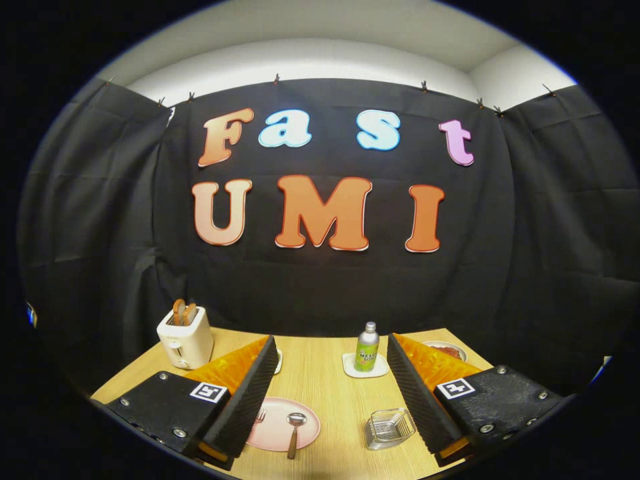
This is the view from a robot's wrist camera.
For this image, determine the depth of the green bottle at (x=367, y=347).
The camera is 48.6 cm from the green bottle at (x=367, y=347).
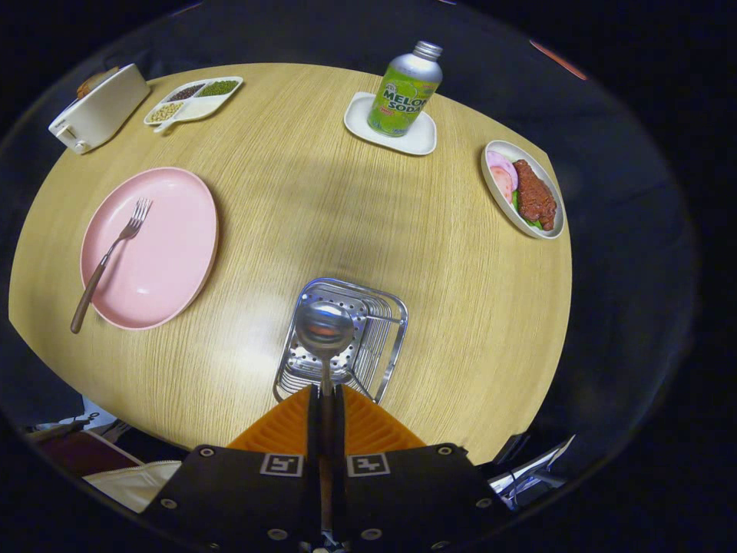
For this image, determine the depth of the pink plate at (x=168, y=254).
The camera is 21.0 cm from the pink plate at (x=168, y=254).
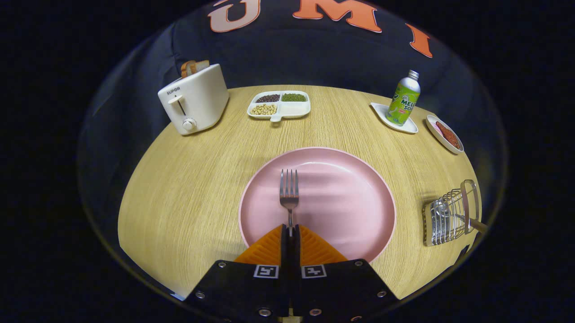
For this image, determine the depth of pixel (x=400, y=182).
The camera is 21.0 cm from pixel (x=400, y=182).
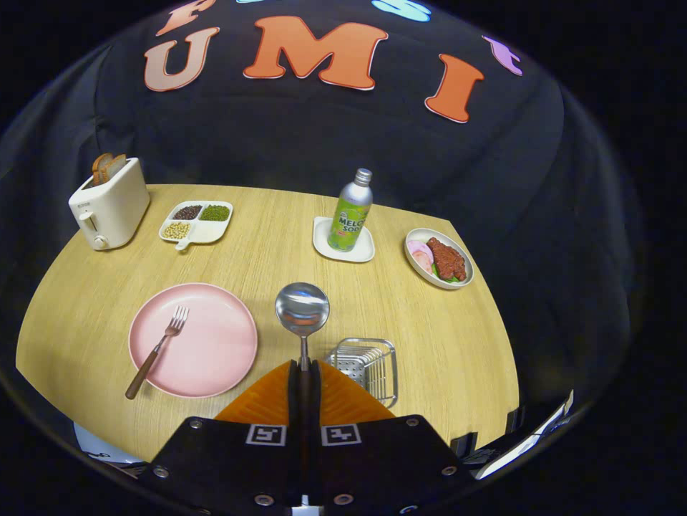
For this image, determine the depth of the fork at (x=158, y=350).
The camera is 21.7 cm from the fork at (x=158, y=350).
